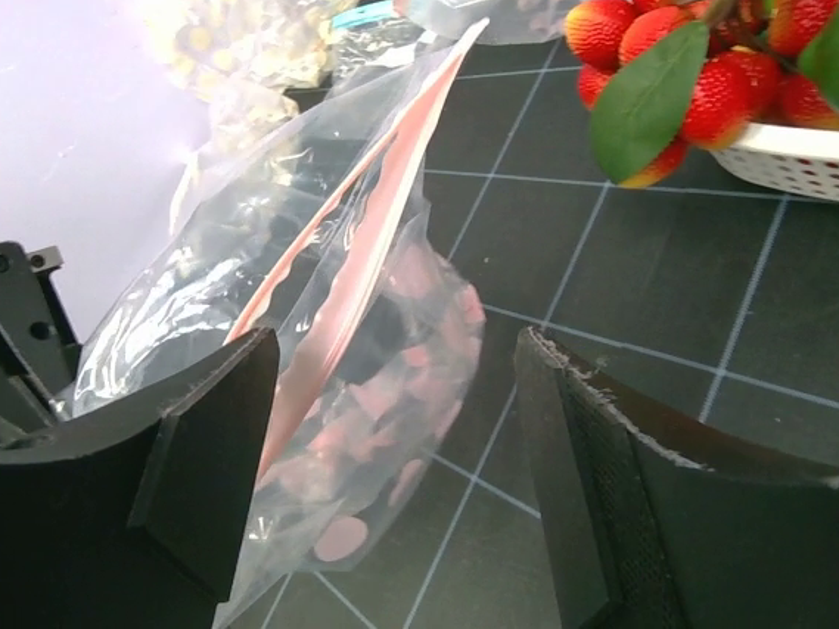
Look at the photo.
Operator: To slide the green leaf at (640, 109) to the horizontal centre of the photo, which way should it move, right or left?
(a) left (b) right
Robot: (a)
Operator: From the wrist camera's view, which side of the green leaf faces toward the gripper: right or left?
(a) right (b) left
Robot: (b)
